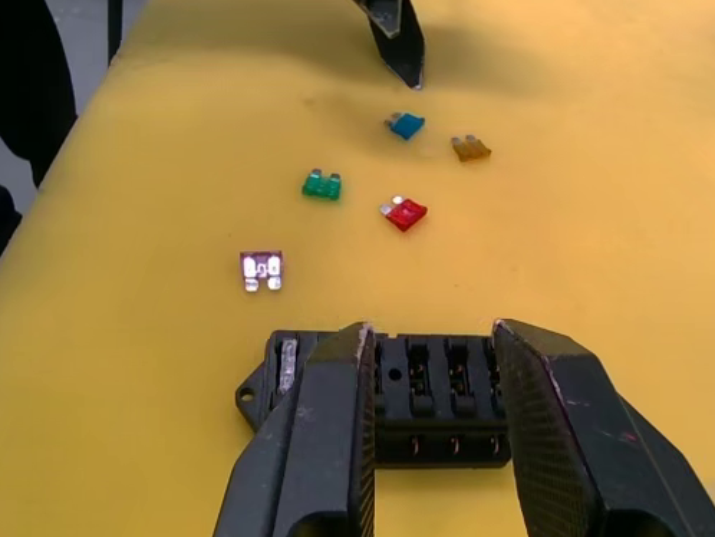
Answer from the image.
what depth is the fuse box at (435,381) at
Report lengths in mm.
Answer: 192 mm
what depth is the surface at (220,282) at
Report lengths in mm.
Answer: 240 mm
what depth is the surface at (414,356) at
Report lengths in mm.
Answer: 198 mm
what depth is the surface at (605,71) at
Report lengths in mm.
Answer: 369 mm
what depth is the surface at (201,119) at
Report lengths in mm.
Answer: 298 mm
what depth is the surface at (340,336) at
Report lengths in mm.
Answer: 88 mm
